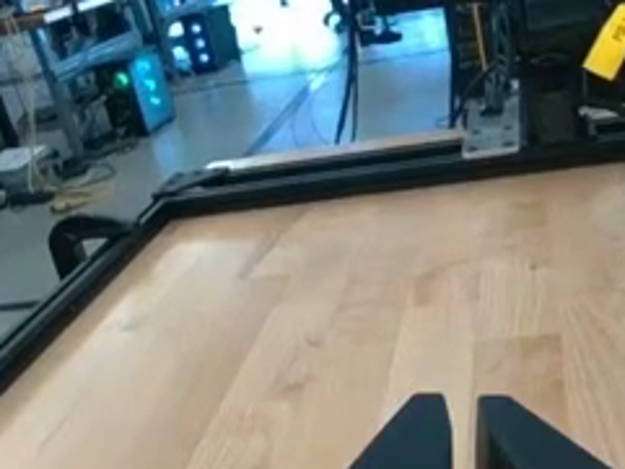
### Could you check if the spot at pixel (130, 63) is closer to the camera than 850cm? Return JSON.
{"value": true}

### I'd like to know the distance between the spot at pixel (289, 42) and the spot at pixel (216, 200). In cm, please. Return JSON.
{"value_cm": 468.6}

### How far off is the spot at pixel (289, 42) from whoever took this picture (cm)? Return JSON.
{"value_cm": 536.1}

